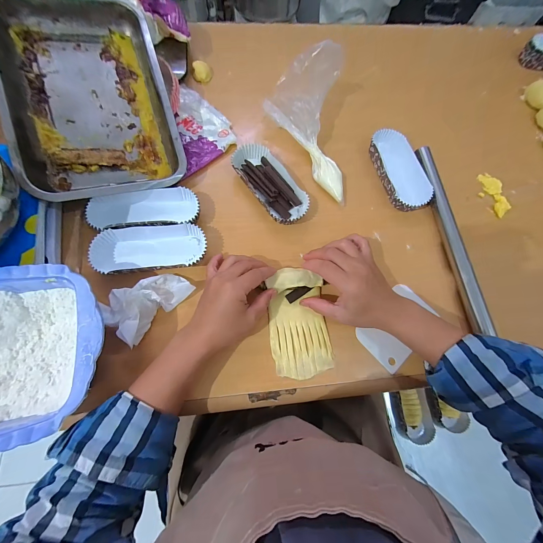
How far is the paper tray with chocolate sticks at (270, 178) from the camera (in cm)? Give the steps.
Endpoints: (239, 146), (300, 219)
Physical size ≈ 15.0 cm
Size in pixels = √((300 − 239)² + (219 − 146)²) = 95 px
Focal length ≈ 250 px
Depth = focal length × physical size / size in pixels = 250 × 15.0 / 95 = 39.5 cm
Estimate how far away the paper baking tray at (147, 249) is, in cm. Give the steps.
Endpoints: (87, 253), (207, 242)
Physical size ≈ 16.6 cm
Size in pixels = √((207 − 87)² + (253 − 242)²) = 121 px
Depth = focal length × physical size / size in pixels = 250 × 16.6 / 121 = 34.3 cm
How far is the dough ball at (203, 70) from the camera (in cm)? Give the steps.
Endpoints: (202, 60), (202, 84)
Physical size ≈ 4.3 cm
Size in pixels = 84 − 60 = 24 px
Depth = focal length × physical size / size in pixels = 250 × 4.3 / 24 = 44.8 cm
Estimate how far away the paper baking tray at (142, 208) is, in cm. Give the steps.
Endpoints: (85, 212), (199, 203)
Physical size ≈ 16.7 cm
Size in pixels = √((199 − 85)² + (212 − 203)²) = 114 px
Depth = focal length × physical size / size in pixels = 250 × 16.7 / 114 = 36.6 cm
